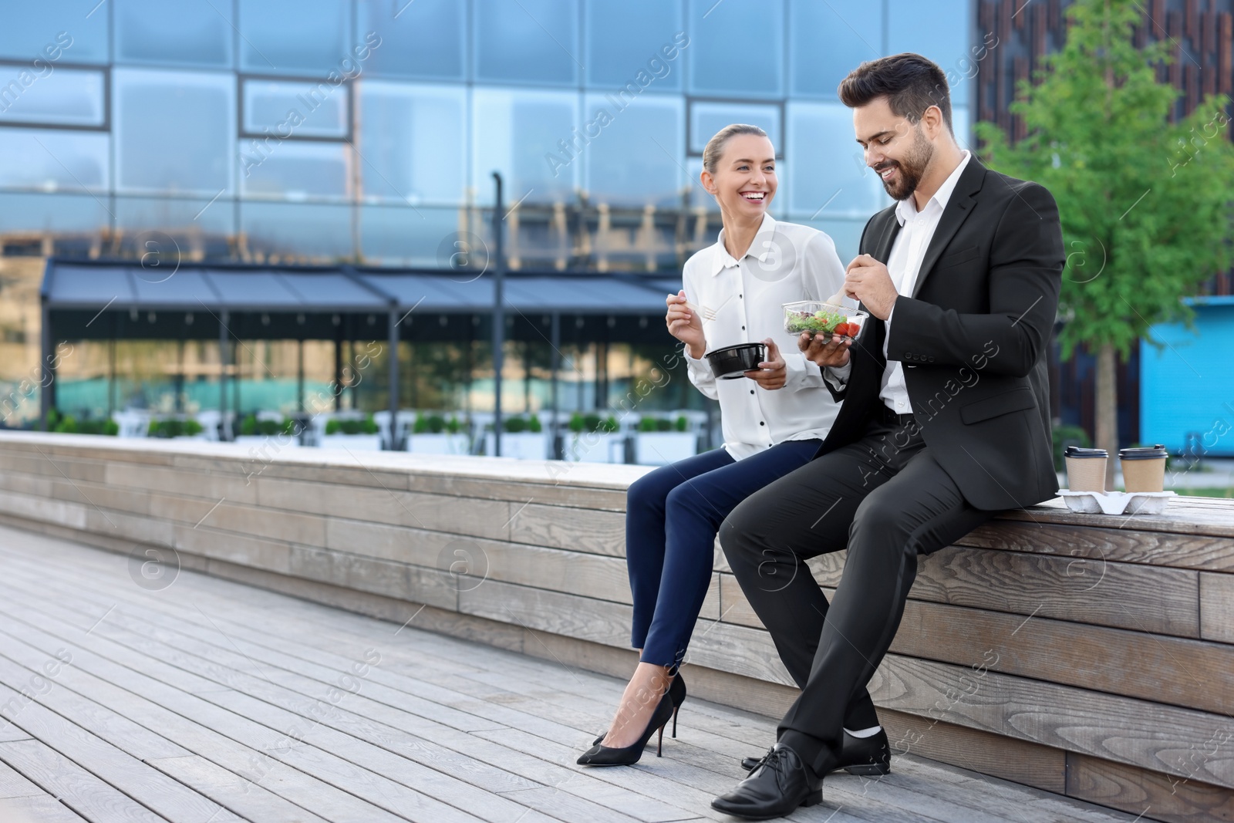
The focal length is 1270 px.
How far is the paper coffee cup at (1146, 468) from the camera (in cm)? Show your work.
Endpoints: (1118, 455), (1168, 455)
True size: about 11.3 cm
Size in the image = 1168 - 1118 = 50 px
Depth = focal length * true size / size in the image = 1270 * 11.3 / 50 = 287.0 cm
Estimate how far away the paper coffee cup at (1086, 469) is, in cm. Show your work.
Endpoints: (1086, 447), (1086, 491)
True size: about 10.4 cm
Size in the image = 491 - 447 = 44 px
Depth = focal length * true size / size in the image = 1270 * 10.4 / 44 = 300.2 cm
